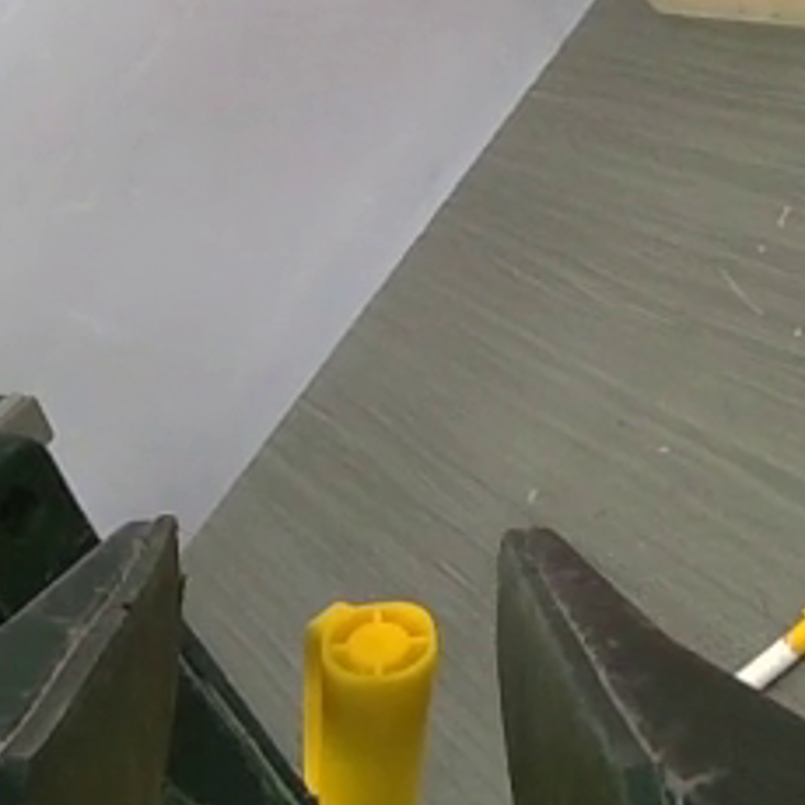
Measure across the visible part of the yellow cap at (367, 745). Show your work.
True size ≈ 1.3 cm
Edges: (306, 745), (421, 745)
Apparent size = 421 − 306 = 115 px
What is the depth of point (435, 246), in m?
0.792
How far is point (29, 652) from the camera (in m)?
0.103
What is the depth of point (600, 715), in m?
0.091
